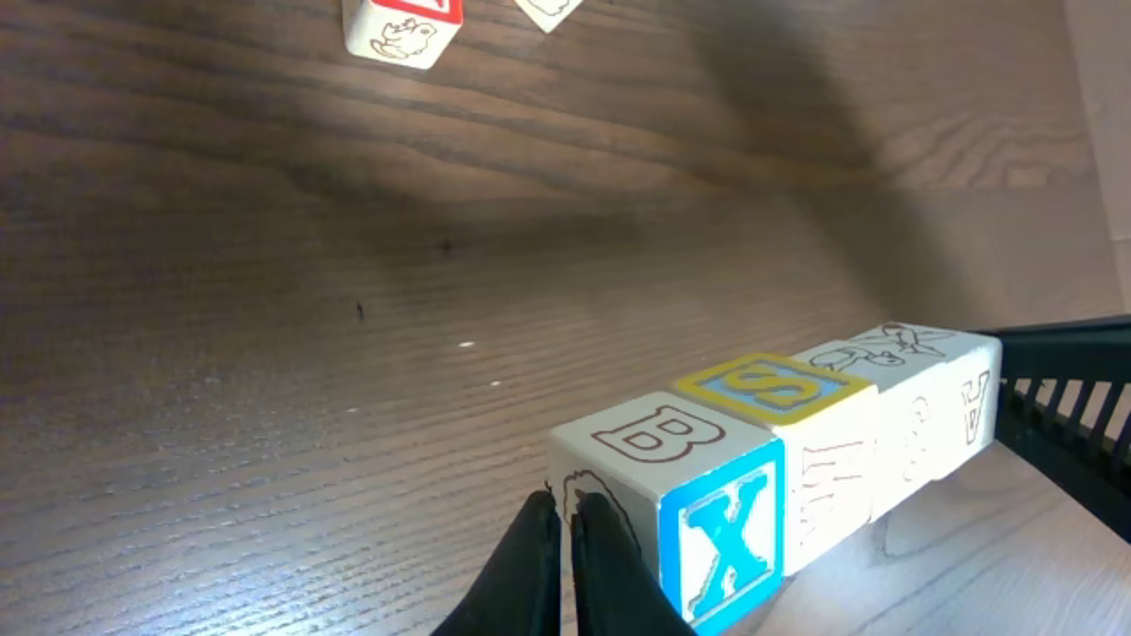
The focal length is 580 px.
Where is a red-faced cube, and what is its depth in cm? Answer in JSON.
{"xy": [403, 25], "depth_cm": 17.9}
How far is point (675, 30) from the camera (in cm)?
28.3
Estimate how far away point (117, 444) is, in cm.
14.7
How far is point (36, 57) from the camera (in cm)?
14.7
